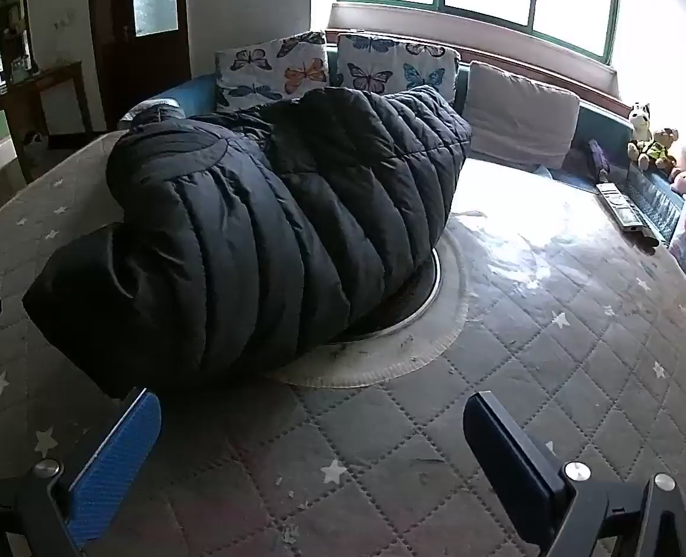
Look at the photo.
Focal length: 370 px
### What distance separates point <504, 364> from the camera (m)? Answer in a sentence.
The estimated depth of point <504, 364> from the camera is 0.301 meters.

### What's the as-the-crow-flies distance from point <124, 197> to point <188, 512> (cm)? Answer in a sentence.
Point <124, 197> and point <188, 512> sit about 19.6 centimeters from each other.

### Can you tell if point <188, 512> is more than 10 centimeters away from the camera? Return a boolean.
True

